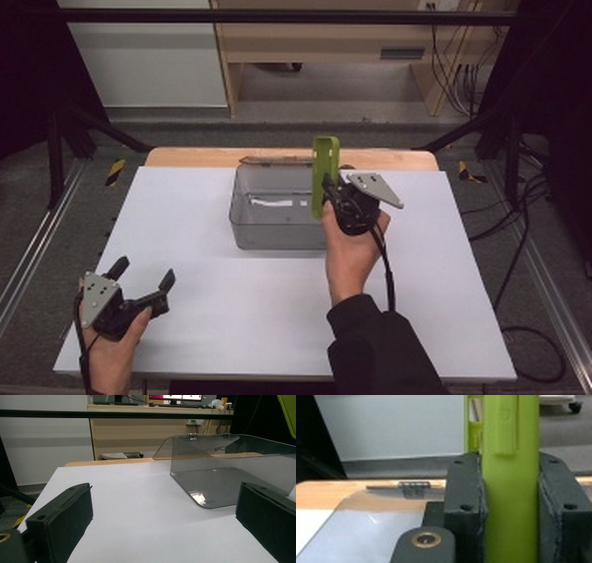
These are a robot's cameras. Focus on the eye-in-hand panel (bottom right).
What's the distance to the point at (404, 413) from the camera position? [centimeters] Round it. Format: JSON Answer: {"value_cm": 159}
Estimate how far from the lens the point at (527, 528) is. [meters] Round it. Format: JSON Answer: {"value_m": 0.09}
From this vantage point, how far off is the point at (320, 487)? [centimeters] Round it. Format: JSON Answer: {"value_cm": 61}
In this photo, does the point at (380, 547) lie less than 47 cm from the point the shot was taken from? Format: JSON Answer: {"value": true}
